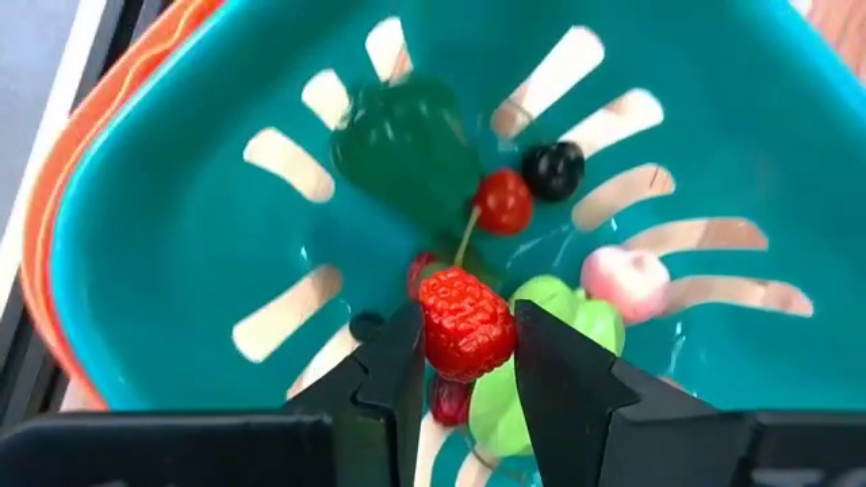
Q: i need to know: does the red strawberry seen at column 467, row 322 go farther from the camera or closer to the camera when it's moved to the red cherry?
A: farther
Q: Is the black berry narrow enough to fit in a gripper that opens to 40 millimetres?
A: yes
Q: Vertically in the frame, which direction is the red strawberry seen at column 467, row 322 from the red cherry: down or up?
A: down
